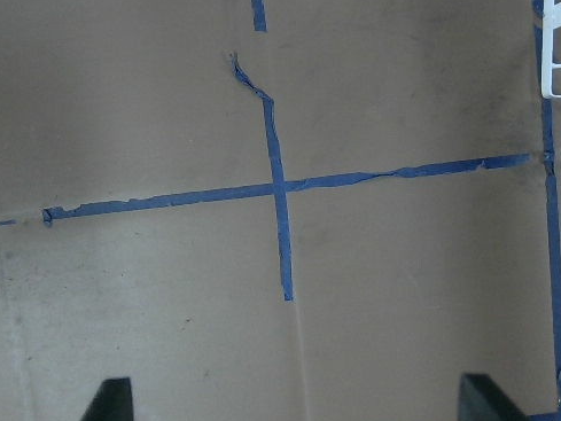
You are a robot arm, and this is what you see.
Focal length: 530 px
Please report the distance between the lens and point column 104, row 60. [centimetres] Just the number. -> 44.3
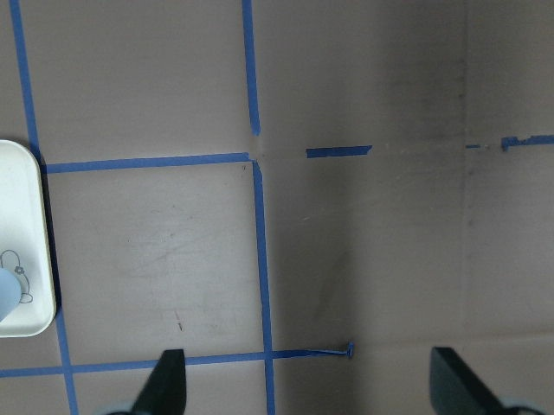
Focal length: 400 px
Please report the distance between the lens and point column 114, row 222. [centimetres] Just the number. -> 45.3
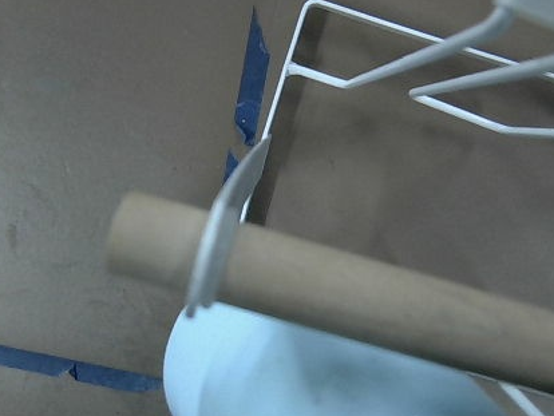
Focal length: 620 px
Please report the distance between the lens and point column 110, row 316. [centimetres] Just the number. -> 28.1
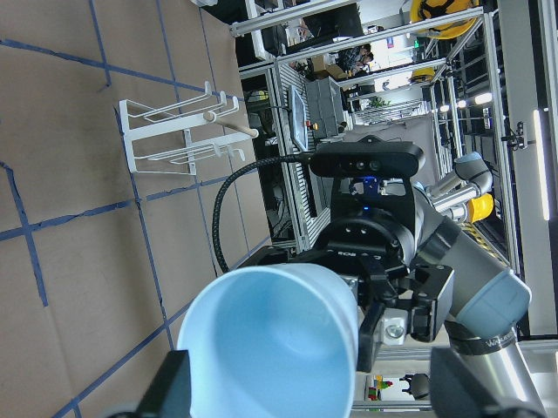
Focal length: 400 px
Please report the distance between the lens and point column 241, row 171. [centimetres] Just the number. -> 35.7
